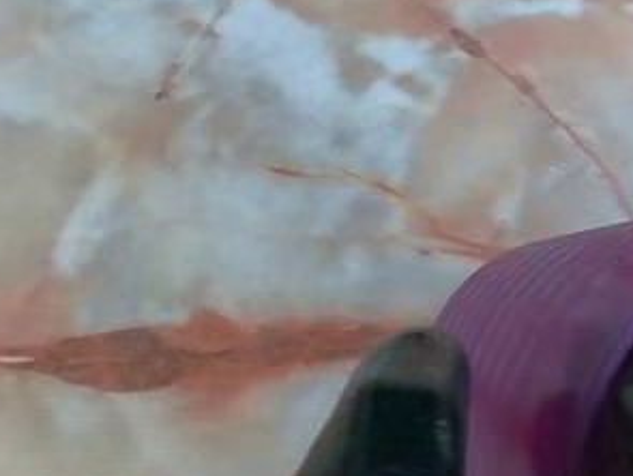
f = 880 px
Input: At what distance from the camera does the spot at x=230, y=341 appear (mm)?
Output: 196 millimeters
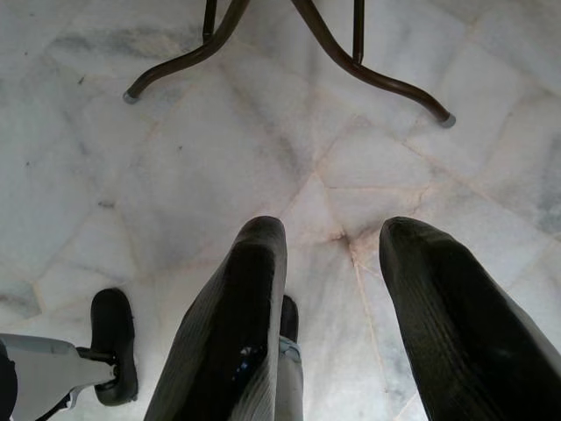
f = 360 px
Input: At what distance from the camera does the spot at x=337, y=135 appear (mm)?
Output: 703 millimeters
